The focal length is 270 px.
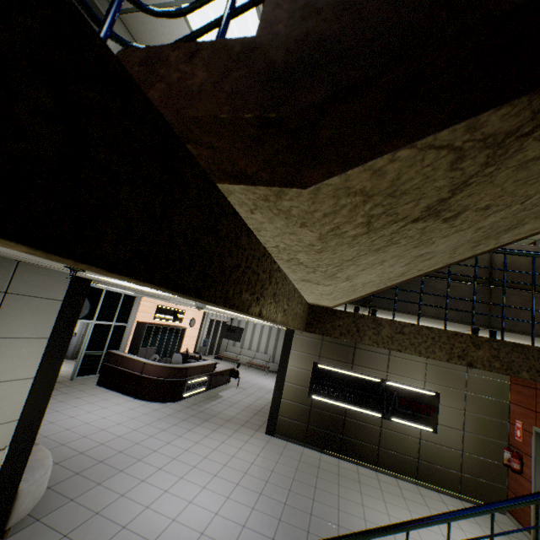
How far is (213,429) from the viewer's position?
306 inches

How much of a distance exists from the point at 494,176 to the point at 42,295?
4.32m

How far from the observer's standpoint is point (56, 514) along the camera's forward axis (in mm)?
3832

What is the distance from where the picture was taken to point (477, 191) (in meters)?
1.03

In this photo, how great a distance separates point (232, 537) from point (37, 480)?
2.87m

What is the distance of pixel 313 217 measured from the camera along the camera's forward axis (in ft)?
2.61

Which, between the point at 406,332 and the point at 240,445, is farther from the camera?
the point at 240,445

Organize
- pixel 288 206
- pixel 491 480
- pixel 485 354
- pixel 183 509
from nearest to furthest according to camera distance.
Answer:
pixel 288 206 → pixel 485 354 → pixel 183 509 → pixel 491 480

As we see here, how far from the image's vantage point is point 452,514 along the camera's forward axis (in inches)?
86.3

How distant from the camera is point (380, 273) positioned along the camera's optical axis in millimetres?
1950

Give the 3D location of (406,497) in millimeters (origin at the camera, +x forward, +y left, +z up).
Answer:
(6383, -3221, -5376)

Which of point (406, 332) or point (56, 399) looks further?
point (56, 399)

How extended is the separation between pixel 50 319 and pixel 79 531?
292cm

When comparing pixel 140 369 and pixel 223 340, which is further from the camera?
pixel 223 340

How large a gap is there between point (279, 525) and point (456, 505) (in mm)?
4917

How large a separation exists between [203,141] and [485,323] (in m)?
3.38

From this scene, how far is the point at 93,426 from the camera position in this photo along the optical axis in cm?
649

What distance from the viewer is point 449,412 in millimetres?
7363

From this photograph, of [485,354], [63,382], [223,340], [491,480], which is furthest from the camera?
[223,340]

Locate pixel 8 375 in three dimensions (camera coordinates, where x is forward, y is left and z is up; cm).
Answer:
(309, 298, -121)

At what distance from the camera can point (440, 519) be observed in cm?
220

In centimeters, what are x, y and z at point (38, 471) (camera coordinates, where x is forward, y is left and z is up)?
(371, 318, -276)

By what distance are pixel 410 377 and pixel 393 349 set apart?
6330 mm
